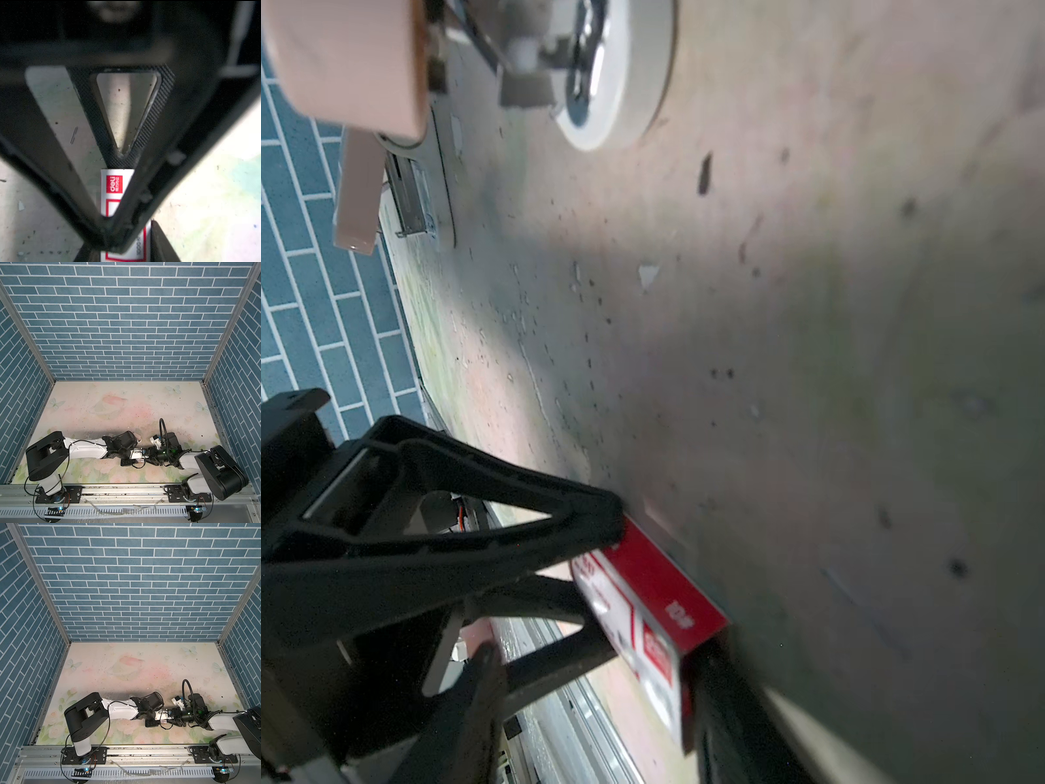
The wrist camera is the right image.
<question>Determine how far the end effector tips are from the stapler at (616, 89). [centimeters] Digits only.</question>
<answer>10</answer>
